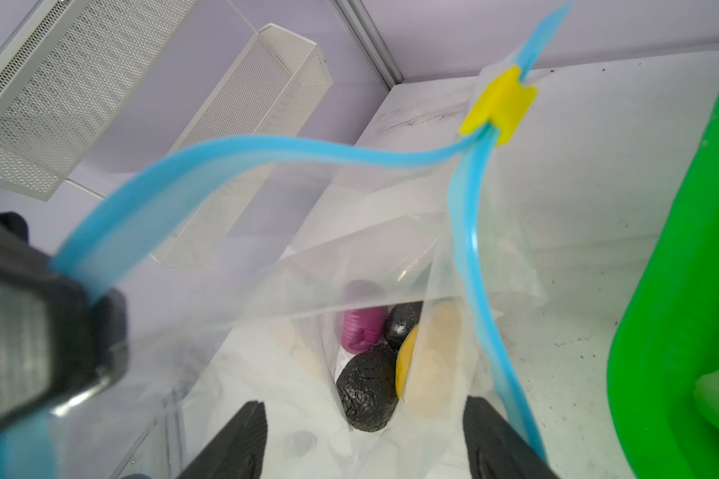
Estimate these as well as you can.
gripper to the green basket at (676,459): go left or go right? right
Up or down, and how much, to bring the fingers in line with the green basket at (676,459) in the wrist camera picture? 3.5 cm down
